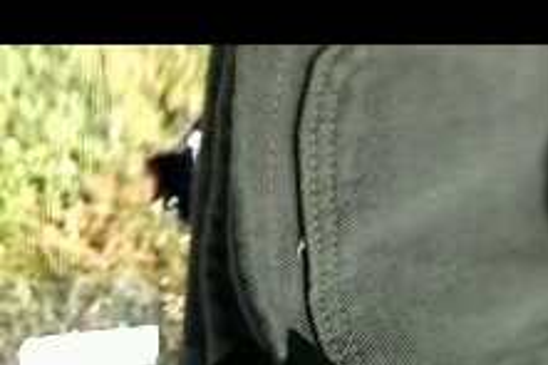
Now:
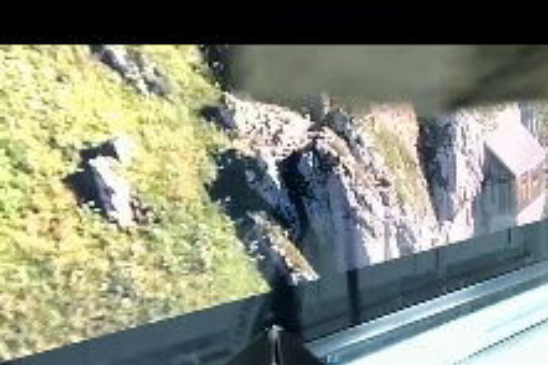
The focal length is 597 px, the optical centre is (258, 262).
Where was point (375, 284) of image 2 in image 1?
out of view
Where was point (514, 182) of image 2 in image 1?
out of view
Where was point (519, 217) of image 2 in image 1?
out of view
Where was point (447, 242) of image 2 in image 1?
out of view
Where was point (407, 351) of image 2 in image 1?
out of view
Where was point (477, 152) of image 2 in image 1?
out of view
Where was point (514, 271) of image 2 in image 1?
out of view
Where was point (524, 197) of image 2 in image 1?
out of view
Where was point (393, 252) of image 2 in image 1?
out of view
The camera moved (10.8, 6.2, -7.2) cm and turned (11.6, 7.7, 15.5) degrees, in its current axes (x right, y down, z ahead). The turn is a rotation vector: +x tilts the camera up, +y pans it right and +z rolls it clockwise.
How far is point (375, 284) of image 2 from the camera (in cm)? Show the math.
In image 1: out of view, so can't triangulate
Depth by eye ≈ 40.5 cm
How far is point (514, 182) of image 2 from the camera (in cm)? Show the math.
In image 1: out of view, so can't triangulate
Depth by eye ≈ 49.3 cm
